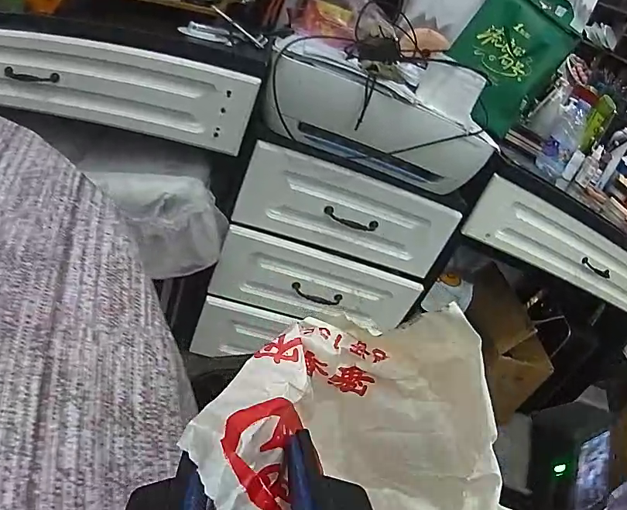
Which is nearer to the camera, would you say: the table at pixel (0, 301) or the paper bag at pixel (371, 448)? That would be the paper bag.
Along the viewing direction, how far away is the spot at pixel (440, 86) in millimetres? That's 777 mm.
Say which is more distant from the camera: the spot at pixel (131, 315) or the spot at pixel (521, 98). Looks like the spot at pixel (521, 98).
For this image, is the spot at pixel (378, 25) less than 2000 mm away from the camera? yes
the depth at the spot at pixel (334, 60) in millimetres? 750 mm from the camera.
Quick one: depth of the spot at pixel (260, 59) in millimetres? About 753 mm from the camera.
Along the viewing direction, how far away is the spot at pixel (135, 110) in millimetres? Maybe 760 mm.
